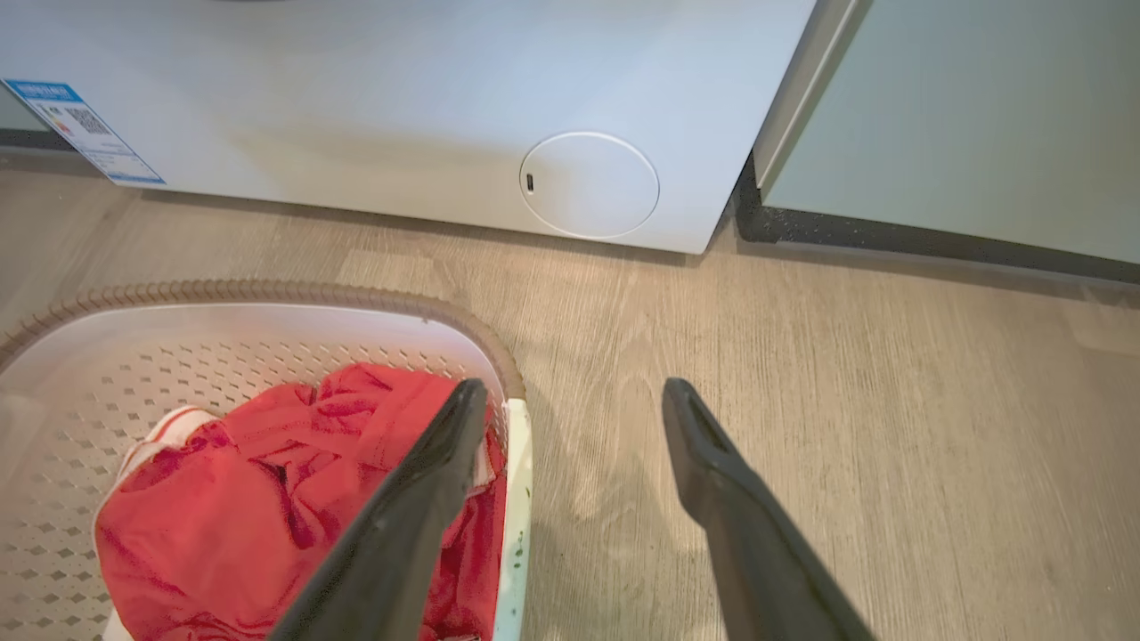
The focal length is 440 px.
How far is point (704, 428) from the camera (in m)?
0.091
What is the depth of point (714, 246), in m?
0.455
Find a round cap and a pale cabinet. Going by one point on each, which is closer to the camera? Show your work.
Round cap: at (590, 186), depth ~ 34.8 cm
Pale cabinet: at (981, 117), depth ~ 26.4 cm
Compare the depths: 26.4 < 34.8
Closer: pale cabinet
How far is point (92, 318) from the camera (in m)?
0.237
